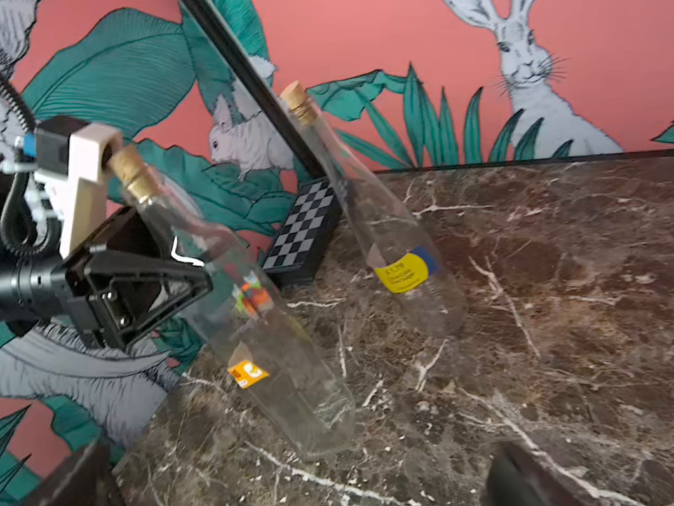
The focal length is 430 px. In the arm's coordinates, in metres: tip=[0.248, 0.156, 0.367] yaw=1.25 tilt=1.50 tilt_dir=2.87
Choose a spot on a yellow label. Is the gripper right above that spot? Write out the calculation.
Yellow label: pixel (402, 277)
Going straight down, the gripper lands: below the picture
Gap right in the picture ~ -0.016 m
Gap up in the picture ~ 0.316 m
Picture right, in the arm's axes = (cos(yaw), sin(yaw)) = (cos(1.25), sin(1.25)) = (0.315, 0.949)
Picture up, in the arm's axes = (-sin(yaw), cos(yaw)) = (-0.949, 0.315)
Move = gap right * picture right + gap up * picture up = -0.016 * (0.315, 0.949) + 0.316 * (-0.949, 0.315) = (-0.305, 0.084) m
Goal = tip + move = (0.248, 0.156) + (-0.305, 0.084) = (-0.057, 0.240) m
Distance to move = sqrt((-0.305)**2 + 0.084**2) = 0.316 m
Lined up (within 0.02 m)? 0.316 >= 0.02, so no
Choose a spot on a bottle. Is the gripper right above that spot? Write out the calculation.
Bottle: pixel (394, 240)
Going straight down, the gripper lands: below the picture
Gap right in the picture ~ -0.004 m
Gap up in the picture ~ 0.322 m
Picture right, in the arm's axes = (cos(yaw), sin(yaw)) = (cos(1.25), sin(1.25)) = (0.315, 0.949)
Picture up, in the arm's axes = (-sin(yaw), cos(yaw)) = (-0.949, 0.315)
Move = gap right * picture right + gap up * picture up = -0.004 * (0.315, 0.949) + 0.322 * (-0.949, 0.315) = (-0.307, 0.098) m
Goal = tip + move = (0.248, 0.156) + (-0.307, 0.098) = (-0.059, 0.254) m
Distance to move = sqrt((-0.307)**2 + 0.098**2) = 0.322 m
Lined up (within 0.02 m)? 0.322 >= 0.02, so no
